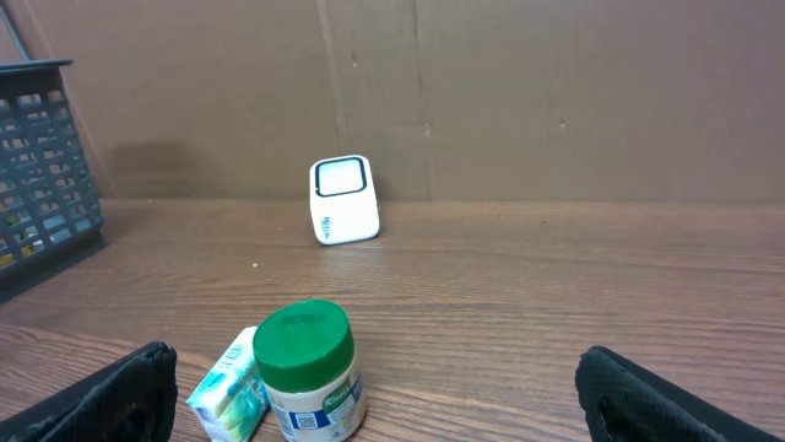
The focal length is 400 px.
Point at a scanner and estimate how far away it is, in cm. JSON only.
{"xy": [341, 200], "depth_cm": 53.9}
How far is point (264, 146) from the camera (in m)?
0.721
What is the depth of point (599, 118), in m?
0.526
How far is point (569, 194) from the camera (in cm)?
58.1
